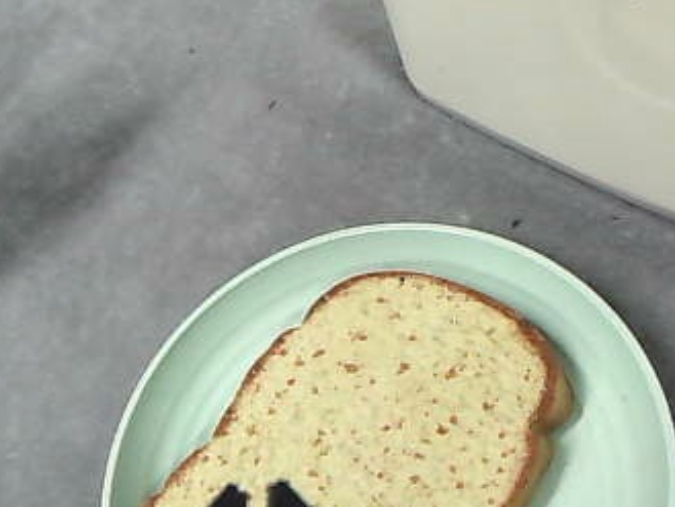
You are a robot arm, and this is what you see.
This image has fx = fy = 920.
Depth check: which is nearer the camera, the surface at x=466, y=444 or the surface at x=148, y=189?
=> the surface at x=466, y=444
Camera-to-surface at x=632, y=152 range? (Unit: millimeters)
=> 331 millimetres
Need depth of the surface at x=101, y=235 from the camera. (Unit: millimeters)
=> 449 millimetres
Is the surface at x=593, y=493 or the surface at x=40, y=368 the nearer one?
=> the surface at x=593, y=493
